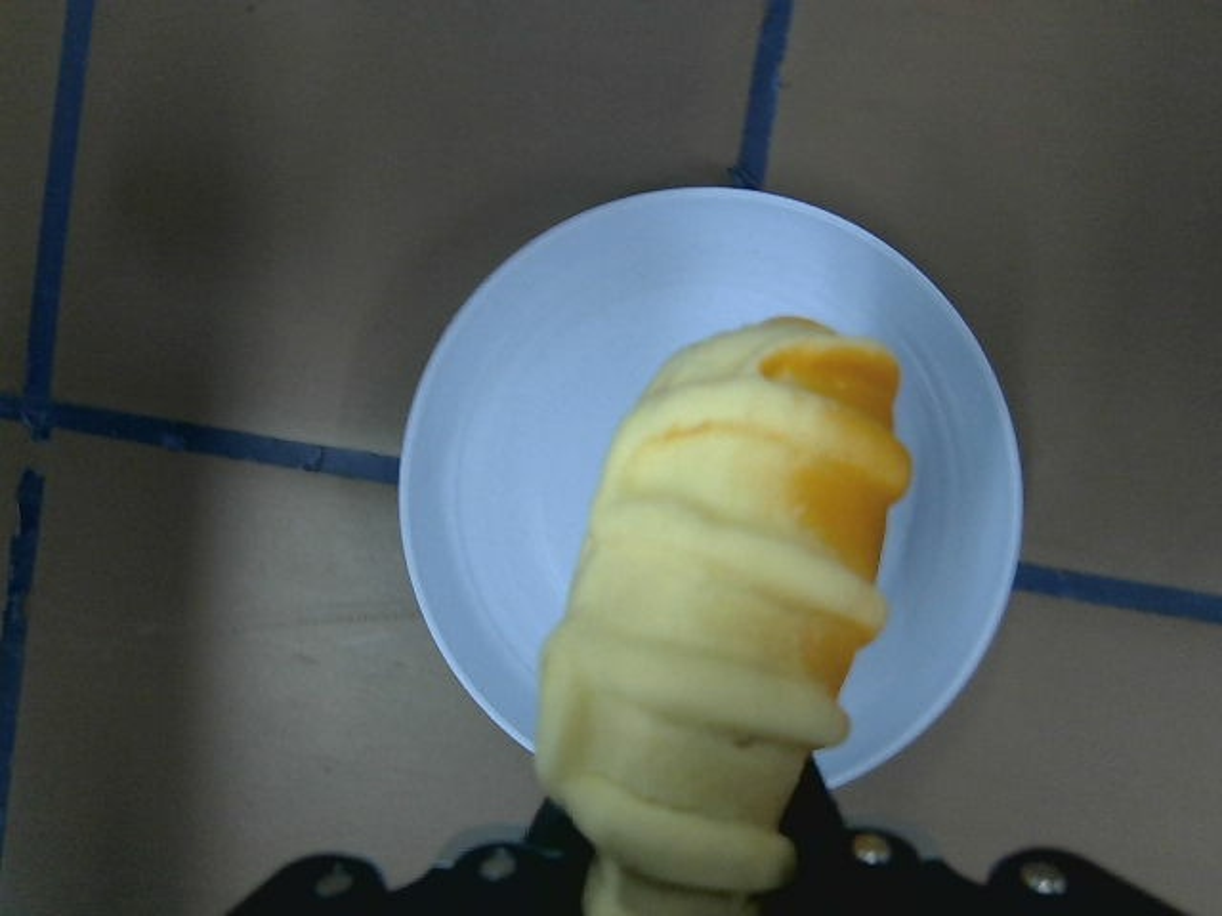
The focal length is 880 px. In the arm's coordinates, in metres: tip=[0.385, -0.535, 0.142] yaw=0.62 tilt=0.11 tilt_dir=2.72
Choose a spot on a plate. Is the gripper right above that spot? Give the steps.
Plate: at (548, 353)
Going straight down, the gripper lands at: (682, 783)
Offset right in the picture ~ -0.040 m
Offset up in the picture ~ 0.095 m
Picture right, in the arm's axes = (cos(yaw), sin(yaw)) = (cos(0.62), sin(0.62)) = (0.814, 0.581)
Picture up, in the arm's axes = (-sin(yaw), cos(yaw)) = (-0.581, 0.814)
Move = offset right * picture right + offset up * picture up = -0.040 * (0.814, 0.581) + 0.095 * (-0.581, 0.814) = (-0.088, 0.054) m
New position = tip + move = (0.385, -0.535) + (-0.088, 0.054) = (0.297, -0.481) m
Length of the move = sqrt((-0.088)**2 + 0.054**2) = 0.103 m
Lined up (within 0.02 m)? 0.103 >= 0.02, so no
